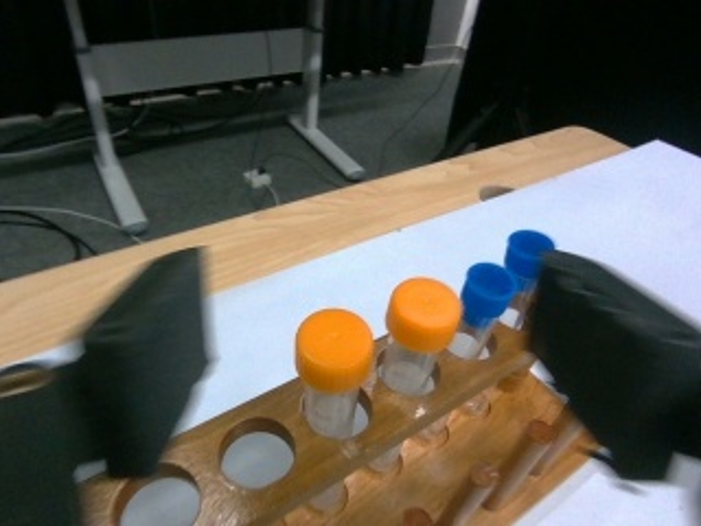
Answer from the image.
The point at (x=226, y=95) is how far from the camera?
207.8 centimetres

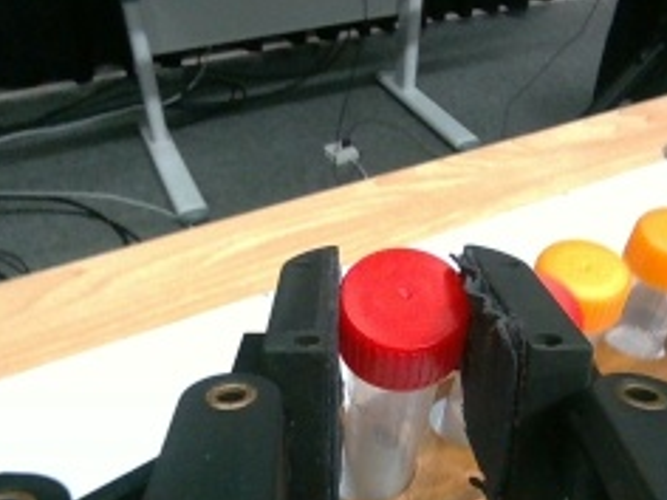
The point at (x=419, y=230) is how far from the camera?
38.8 centimetres

